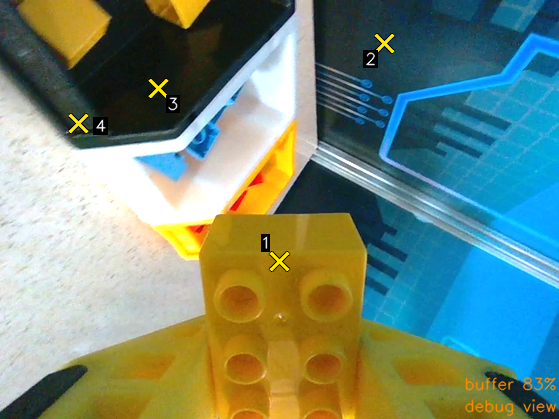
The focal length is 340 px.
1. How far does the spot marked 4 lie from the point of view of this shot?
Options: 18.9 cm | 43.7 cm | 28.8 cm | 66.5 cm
18.9 cm
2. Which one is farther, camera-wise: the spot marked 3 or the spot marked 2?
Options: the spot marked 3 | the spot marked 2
the spot marked 2
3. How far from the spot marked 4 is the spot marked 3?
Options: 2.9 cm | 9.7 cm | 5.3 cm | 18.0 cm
5.3 cm
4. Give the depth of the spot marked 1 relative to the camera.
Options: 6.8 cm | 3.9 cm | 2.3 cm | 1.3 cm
6.8 cm
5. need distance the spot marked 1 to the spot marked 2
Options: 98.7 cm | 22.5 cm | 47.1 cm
47.1 cm
